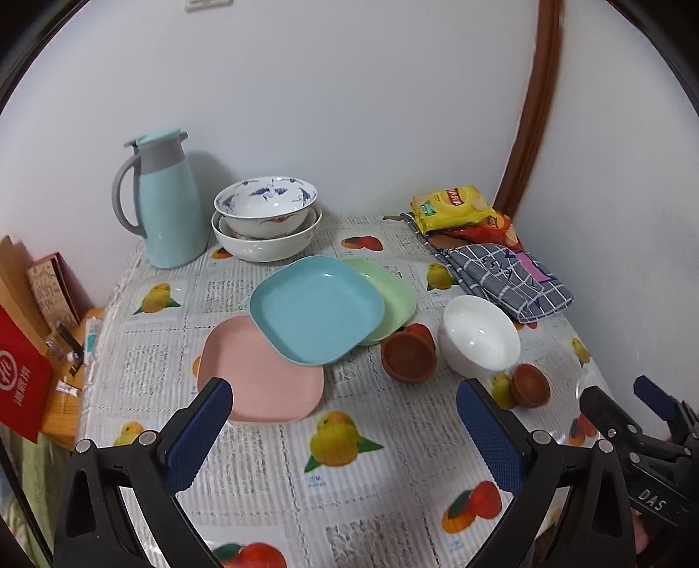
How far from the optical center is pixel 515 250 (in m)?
0.53

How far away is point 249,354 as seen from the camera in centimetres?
31.1

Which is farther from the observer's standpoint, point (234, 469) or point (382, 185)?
point (382, 185)

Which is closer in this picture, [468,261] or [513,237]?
[468,261]

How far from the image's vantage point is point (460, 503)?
0.21m

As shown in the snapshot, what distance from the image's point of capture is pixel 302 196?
46.9 cm

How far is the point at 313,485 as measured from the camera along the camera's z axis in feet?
0.72

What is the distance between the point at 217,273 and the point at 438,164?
0.55 m

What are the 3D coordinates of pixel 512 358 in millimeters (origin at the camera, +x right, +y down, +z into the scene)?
(218, 71, 297)

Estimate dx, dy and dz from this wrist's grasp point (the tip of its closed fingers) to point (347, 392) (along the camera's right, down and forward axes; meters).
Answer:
(0.002, 0.067, 0.170)

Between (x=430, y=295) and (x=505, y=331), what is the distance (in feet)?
0.47

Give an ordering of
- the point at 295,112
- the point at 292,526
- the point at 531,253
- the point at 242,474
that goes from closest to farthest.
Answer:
the point at 292,526 < the point at 242,474 < the point at 295,112 < the point at 531,253

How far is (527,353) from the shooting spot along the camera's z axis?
14.43 inches

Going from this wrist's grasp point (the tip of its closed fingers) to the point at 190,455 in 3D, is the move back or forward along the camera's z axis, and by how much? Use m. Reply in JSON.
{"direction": "back", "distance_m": 0.063}

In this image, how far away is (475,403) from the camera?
0.09 m

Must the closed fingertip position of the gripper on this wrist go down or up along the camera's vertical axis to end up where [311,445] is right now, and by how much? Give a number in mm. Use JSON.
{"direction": "down", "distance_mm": 112}

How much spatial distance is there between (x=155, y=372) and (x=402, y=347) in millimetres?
320

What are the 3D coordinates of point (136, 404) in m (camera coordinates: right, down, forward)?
(-0.254, 0.122, 0.237)

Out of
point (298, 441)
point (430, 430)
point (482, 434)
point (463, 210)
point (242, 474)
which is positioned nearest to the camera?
point (482, 434)

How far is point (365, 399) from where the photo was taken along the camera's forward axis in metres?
0.30

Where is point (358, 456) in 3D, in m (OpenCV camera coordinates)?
(0.014, 0.159, 0.248)

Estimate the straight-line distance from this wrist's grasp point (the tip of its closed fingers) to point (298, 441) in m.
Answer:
0.17

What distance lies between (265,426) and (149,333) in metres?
0.22

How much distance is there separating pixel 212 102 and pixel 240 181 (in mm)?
181

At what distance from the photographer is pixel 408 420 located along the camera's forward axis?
283mm

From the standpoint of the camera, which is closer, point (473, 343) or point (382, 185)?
point (473, 343)

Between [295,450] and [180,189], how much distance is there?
407 mm
